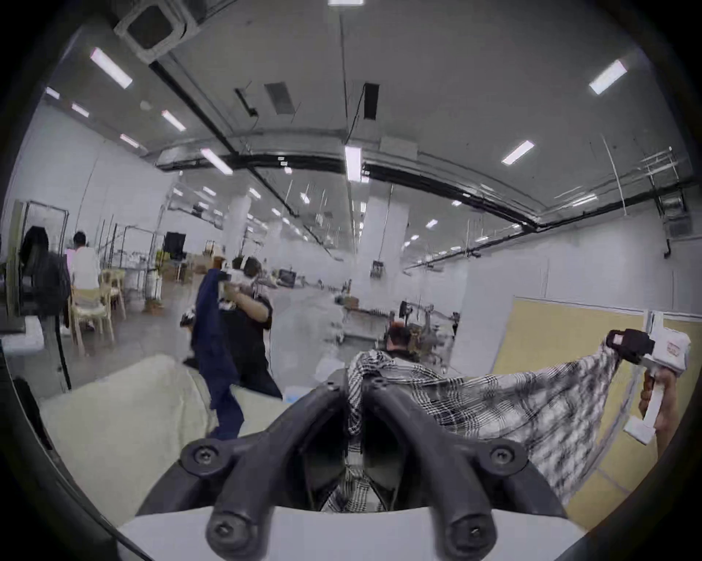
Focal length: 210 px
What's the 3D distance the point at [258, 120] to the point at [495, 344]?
7.16m

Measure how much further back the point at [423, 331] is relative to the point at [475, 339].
2.30m

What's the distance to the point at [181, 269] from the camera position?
5.81m

